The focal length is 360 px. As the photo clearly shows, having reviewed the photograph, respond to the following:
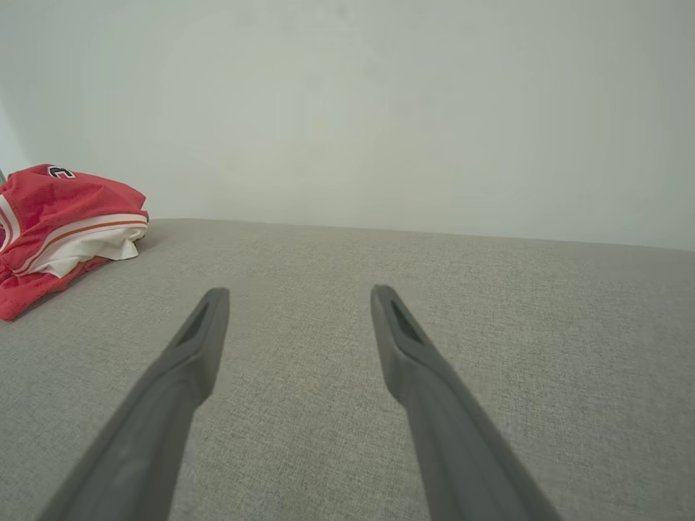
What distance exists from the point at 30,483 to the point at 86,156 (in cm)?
89.1

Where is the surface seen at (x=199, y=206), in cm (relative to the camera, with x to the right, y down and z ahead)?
(-32.5, -12.0, 76.5)

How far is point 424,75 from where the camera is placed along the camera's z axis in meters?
0.513

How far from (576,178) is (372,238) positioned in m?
0.296

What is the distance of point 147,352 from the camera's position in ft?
0.840

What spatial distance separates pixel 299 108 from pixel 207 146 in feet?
0.718

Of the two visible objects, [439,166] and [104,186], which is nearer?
[104,186]

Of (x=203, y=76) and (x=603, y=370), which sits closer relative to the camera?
(x=603, y=370)

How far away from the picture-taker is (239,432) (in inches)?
7.58

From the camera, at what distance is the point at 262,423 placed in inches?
7.72

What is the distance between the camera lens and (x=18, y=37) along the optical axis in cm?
75.1

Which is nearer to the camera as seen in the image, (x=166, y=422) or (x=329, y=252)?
(x=166, y=422)

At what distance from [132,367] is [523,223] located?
532mm

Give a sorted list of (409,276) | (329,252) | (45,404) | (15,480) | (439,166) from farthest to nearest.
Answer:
(439,166), (329,252), (409,276), (45,404), (15,480)

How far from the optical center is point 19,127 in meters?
0.888

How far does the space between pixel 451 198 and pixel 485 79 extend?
0.162 m

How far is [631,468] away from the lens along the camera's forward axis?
0.529 ft

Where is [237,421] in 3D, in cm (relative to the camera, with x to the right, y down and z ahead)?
(-6.5, 9.6, 19.8)

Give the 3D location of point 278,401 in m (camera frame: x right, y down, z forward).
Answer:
(-0.042, 0.087, 0.209)

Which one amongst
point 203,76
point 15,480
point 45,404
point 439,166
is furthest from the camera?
point 203,76

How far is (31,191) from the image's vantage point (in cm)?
35.8

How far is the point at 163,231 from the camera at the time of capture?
0.518 meters

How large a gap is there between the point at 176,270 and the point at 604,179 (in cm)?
54.5
